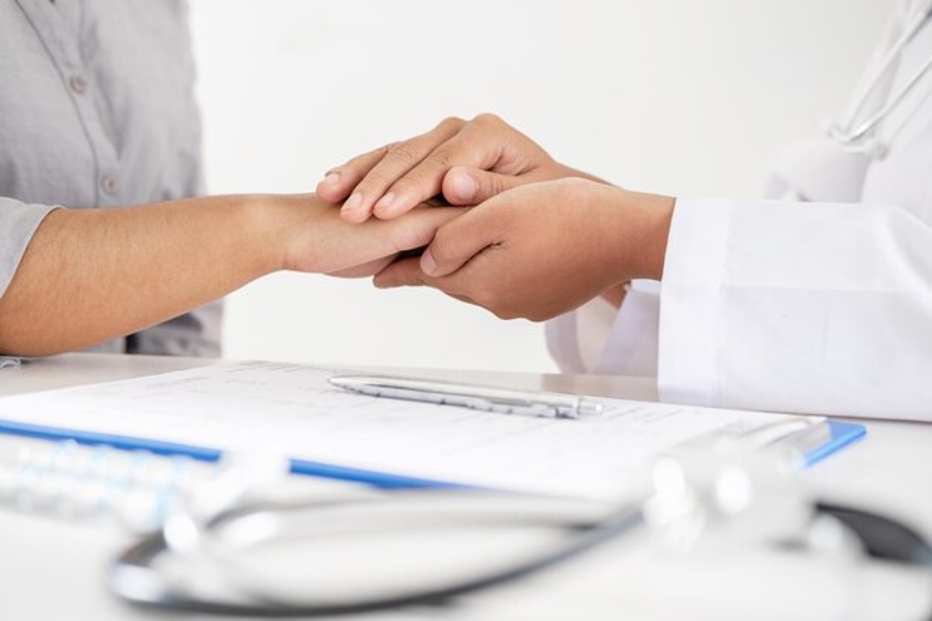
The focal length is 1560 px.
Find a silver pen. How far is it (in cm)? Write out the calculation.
Pixel: (474, 396)
Edges: (331, 381), (599, 411)
Size in pixels = √((599 − 331)² + (411 − 381)²) = 270 px
Actual size ≈ 13.3 cm
Distance from the camera = focal length × actual size ÷ size in pixels = 1560 × 13.3 ÷ 270 = 76.8 cm
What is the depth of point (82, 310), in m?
0.95
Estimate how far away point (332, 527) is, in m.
0.60
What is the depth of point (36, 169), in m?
1.13
